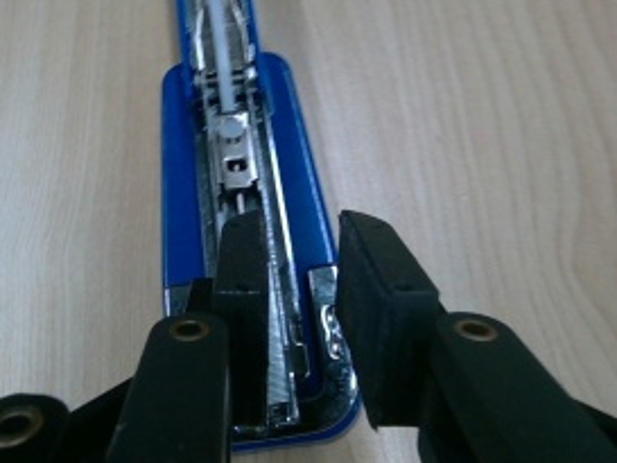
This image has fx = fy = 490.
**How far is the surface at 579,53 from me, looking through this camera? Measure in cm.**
19.9 cm

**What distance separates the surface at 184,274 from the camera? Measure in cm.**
15.0 cm

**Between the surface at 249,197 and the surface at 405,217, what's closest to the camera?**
the surface at 249,197

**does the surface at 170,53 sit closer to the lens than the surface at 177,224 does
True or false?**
false

